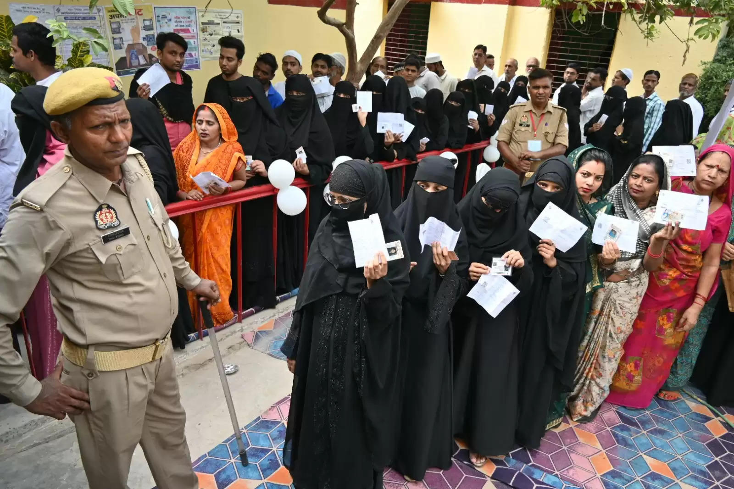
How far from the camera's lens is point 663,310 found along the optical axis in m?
3.65

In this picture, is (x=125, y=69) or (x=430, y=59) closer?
(x=125, y=69)

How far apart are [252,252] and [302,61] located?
4.89 m

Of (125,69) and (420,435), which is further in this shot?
(125,69)

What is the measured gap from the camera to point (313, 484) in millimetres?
2648

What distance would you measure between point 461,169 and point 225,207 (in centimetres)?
387

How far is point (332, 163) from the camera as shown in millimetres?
4688

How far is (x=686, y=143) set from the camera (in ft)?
25.3

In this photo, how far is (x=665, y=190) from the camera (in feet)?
10.8

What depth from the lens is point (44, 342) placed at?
9.87ft

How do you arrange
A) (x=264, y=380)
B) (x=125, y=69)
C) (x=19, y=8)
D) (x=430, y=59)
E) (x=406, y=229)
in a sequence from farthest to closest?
1. (x=430, y=59)
2. (x=125, y=69)
3. (x=19, y=8)
4. (x=264, y=380)
5. (x=406, y=229)

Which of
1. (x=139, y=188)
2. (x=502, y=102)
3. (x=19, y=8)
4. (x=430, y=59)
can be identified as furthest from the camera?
(x=430, y=59)

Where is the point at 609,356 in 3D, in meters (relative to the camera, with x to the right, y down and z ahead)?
(1.74, 0.80, 3.57)

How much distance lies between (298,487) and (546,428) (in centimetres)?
179

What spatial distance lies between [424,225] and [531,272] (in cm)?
73

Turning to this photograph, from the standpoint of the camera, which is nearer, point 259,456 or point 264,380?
point 259,456

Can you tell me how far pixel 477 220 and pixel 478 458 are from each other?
1.52 m

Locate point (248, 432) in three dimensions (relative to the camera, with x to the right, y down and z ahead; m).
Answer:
(-0.76, 1.21, 3.22)

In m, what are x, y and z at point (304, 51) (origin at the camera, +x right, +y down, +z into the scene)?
(-1.03, -3.19, 8.25)

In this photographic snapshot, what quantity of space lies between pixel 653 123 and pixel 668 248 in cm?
564

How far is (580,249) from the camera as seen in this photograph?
3025mm

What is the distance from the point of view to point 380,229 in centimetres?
223

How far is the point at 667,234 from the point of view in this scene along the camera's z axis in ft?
10.2
